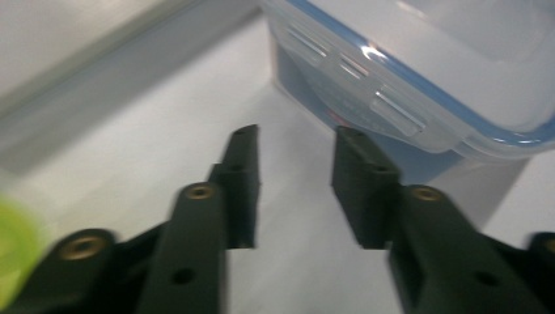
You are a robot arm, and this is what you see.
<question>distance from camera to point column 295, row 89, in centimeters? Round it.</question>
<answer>Around 16 centimeters</answer>
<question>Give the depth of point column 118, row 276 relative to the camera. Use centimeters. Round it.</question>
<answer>Around 6 centimeters</answer>
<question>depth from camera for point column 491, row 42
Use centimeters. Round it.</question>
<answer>Around 19 centimeters</answer>
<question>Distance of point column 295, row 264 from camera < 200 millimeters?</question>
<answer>Yes</answer>
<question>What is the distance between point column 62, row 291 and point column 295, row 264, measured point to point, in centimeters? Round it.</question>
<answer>Around 10 centimeters</answer>
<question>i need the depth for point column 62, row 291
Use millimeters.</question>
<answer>Around 51 millimeters</answer>
